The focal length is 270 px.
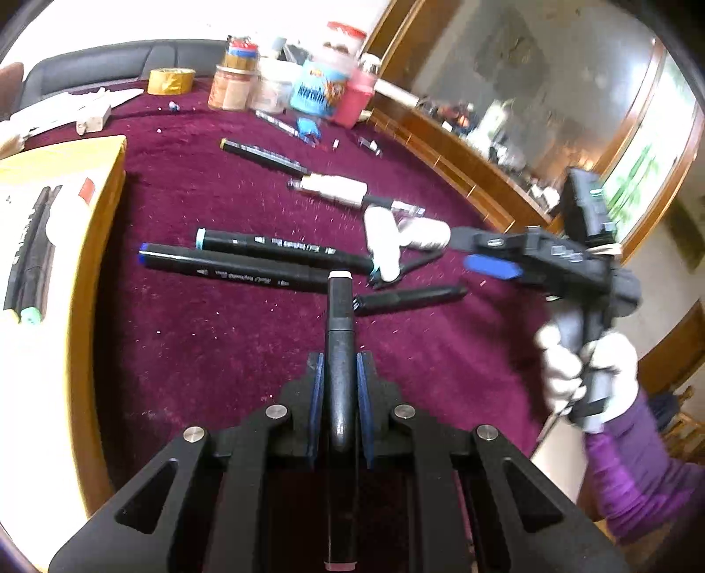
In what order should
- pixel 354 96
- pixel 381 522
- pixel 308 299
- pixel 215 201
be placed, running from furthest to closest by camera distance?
pixel 354 96
pixel 215 201
pixel 308 299
pixel 381 522

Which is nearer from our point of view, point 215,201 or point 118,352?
point 118,352

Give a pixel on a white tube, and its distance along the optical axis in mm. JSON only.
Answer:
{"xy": [383, 246], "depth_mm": 243}

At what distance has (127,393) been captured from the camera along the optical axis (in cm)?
10.0

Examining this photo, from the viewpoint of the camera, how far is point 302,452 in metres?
0.062

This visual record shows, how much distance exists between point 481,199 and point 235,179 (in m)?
0.969

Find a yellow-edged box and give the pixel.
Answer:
(102, 220)

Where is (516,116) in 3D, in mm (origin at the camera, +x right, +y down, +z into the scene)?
(802, -783, 845)

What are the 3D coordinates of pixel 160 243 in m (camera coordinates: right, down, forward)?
(-0.131, -0.034, 0.166)

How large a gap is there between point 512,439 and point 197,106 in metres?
0.643

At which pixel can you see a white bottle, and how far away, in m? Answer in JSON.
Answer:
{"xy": [422, 233], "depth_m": 0.286}

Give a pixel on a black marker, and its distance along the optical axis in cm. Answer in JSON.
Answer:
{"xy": [339, 334], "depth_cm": 11.6}

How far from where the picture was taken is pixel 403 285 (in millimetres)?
250

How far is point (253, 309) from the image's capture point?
16.9 cm

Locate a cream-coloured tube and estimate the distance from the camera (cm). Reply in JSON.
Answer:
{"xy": [334, 189], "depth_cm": 28.0}

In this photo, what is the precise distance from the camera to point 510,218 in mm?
849

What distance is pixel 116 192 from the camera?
0.151 metres

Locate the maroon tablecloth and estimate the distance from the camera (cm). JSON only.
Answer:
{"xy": [220, 352], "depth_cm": 14.1}

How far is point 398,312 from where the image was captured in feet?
0.735

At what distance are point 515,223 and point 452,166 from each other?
1.141 feet

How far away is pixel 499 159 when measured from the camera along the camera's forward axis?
847mm

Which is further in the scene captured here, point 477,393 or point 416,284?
point 416,284

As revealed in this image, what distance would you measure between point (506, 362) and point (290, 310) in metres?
0.233
